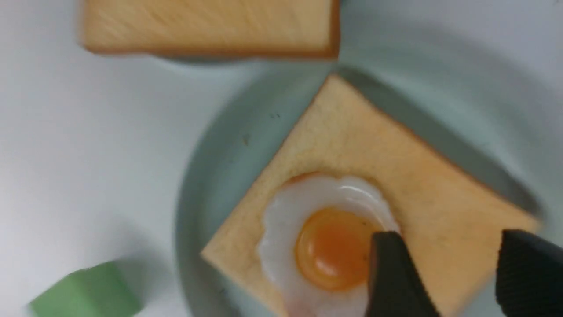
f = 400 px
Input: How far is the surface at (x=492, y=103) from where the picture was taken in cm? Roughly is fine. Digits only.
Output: 18
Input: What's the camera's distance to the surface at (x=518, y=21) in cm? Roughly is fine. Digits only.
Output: 19
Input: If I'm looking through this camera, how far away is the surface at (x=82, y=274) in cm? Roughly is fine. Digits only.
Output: 21
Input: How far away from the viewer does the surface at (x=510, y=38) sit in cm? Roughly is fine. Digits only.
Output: 19
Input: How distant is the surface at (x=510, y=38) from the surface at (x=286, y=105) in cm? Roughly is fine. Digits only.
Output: 11
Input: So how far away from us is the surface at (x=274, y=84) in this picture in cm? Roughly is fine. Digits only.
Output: 21
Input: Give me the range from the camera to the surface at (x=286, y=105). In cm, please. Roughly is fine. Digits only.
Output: 21
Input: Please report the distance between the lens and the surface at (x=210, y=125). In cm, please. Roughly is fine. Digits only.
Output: 21
